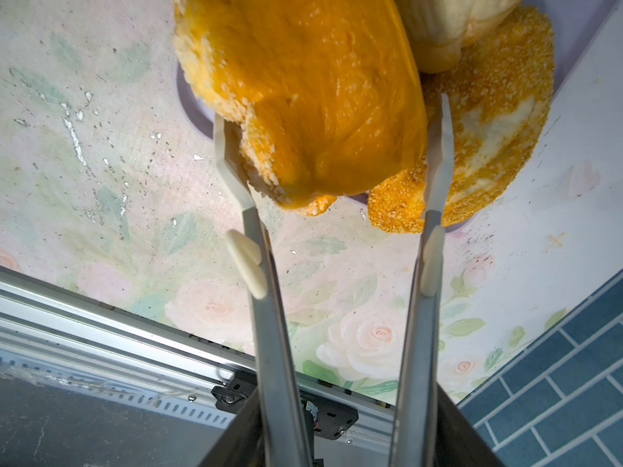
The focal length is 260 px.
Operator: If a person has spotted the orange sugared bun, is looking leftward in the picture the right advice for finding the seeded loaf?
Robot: no
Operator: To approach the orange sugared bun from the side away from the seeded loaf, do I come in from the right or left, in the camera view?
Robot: left
